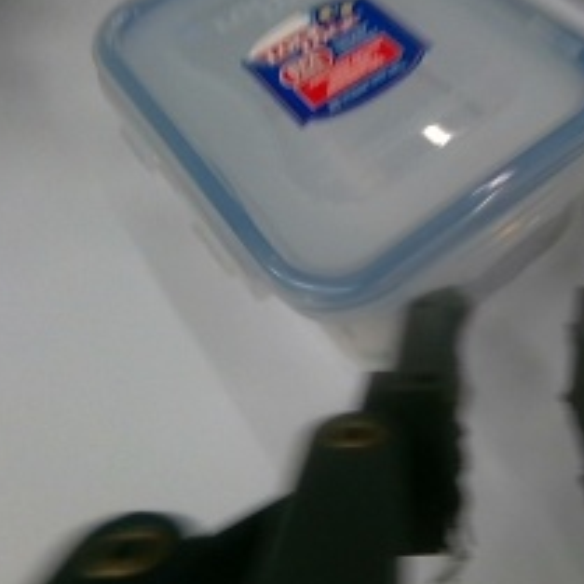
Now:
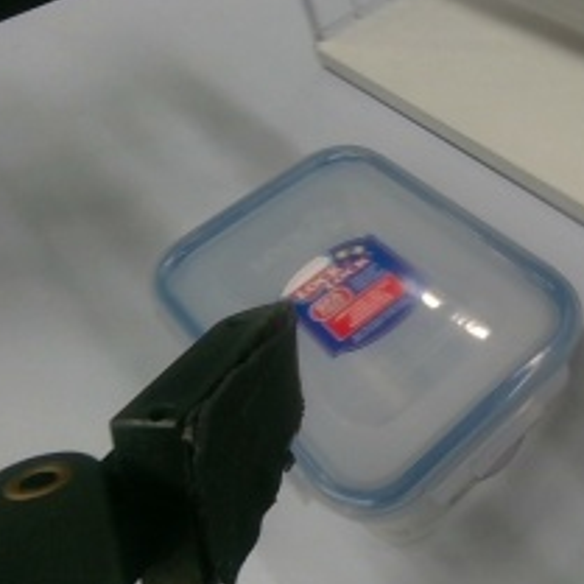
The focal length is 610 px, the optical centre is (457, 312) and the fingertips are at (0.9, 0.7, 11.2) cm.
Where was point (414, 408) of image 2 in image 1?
[395, 186]
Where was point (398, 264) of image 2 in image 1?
[394, 24]
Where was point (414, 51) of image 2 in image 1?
out of view
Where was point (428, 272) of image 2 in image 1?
[430, 34]
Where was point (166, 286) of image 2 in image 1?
[113, 49]
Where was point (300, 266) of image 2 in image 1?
[273, 25]
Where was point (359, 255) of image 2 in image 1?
[347, 13]
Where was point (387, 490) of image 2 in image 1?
[349, 279]
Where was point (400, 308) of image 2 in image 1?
[391, 74]
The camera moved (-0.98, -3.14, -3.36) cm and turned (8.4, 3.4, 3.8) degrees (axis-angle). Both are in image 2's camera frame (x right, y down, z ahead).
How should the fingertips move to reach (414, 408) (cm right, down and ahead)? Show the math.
In image 1: (395, 186)
Lens distortion: small
Without the rotation = (395, 186) rotated by (-8.4, -3.4, -3.8) degrees = (354, 282)
Shift in y = 282 − 408 = -126 px
Pixels from centre = 282 − 312 = -30 px
Depth = (focal length × move down − pixels from centre × move ahead) ÷ shift = (610 × (-3.14) − (-30) × (-3.36)) ÷ (-126) = (-1915.4 − 100.8) ÷ (-126) = -2016.2 ÷ (-126) = 16.0 cm
Right of the camera = (x − centre x) × depth ÷ focal length = (414 − 457) × 16.0 ÷ 610 = -1.1 cm
Down from the camera = (y − centre y) × depth ÷ focal length = (408 − 312) × 16.0 ÷ 610 = 2.5 cm
From the fingertips = (right, down, depth) − fingertips = (-1.1, 2.5, 16.0) − (0.9, 0.7, 11.2) = (-2.0, 1.8, 4.8) cm
Between the fingers? no
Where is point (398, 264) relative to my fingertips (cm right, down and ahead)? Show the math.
In image 1: (394, 24)
Lens distortion: small
Without the rotation = (394, 24) rotated by (-8.4, -3.4, -3.8) degrees = (346, 131)
Shift in y = 131 − 264 = -133 px
Pixels from centre = 131 − 312 = -181 px
Depth = (focal length × move down − pixels from centre × move ahead) ÷ shift = (610 × (-3.14) − (-181) × (-3.36)) ÷ (-133) = (-1915.4 − 608.16) ÷ (-133) = -2523.56 ÷ (-133) = 19.0 cm
Right of the camera = (x − centre x) × depth ÷ focal length = (398 − 457) × 19.0 ÷ 610 = -1.8 cm
Down from the camera = (y − centre y) × depth ÷ focal length = (264 − 312) × 19.0 ÷ 610 = -1.5 cm
From the fingertips = (right, down, depth) − fingertips = (-1.8, -1.5, 19.0) − (0.9, 0.7, 11.2) = (-2.7, -2.2, 7.8) cm
Between the fingers? no
